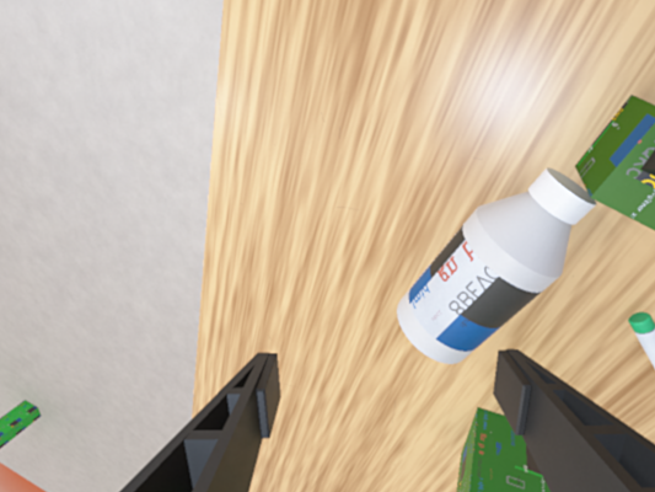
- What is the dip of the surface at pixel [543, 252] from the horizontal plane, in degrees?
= 38
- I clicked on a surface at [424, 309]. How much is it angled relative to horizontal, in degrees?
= 40
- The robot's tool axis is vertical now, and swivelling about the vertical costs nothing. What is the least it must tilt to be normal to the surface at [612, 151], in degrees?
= 90
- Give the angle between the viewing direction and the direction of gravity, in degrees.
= 36
